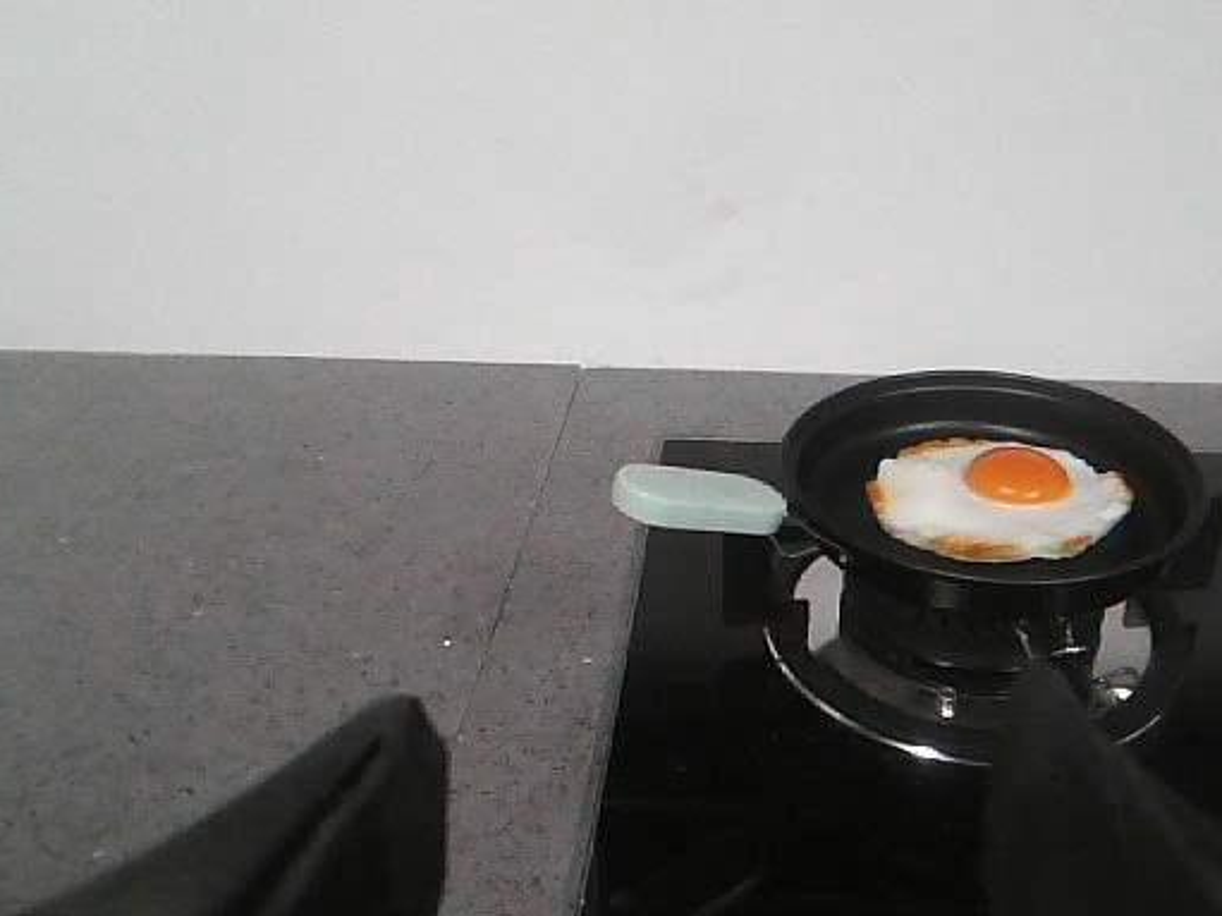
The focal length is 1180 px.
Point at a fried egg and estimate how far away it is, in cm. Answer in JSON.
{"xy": [974, 501], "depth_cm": 47.1}
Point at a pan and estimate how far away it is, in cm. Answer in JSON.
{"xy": [835, 443], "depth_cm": 51.0}
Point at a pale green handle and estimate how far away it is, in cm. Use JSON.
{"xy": [661, 496], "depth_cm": 39.0}
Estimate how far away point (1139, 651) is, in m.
0.49
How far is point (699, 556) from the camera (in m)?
0.56
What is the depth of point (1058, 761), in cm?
11.0
